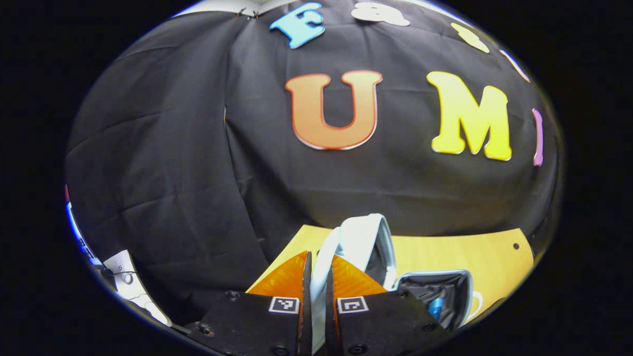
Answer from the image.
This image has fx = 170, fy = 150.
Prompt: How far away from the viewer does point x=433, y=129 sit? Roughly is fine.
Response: ~400 millimetres.

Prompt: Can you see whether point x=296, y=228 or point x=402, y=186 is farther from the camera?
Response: Point x=296, y=228.

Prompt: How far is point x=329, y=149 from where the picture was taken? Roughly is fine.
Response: ~550 millimetres.

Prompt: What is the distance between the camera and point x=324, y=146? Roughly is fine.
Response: ~552 millimetres.

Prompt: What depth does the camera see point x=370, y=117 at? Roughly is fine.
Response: ~471 millimetres.

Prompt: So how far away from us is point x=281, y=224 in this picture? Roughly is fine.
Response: ~706 millimetres.

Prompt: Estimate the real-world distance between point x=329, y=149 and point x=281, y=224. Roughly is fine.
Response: ~426 millimetres.

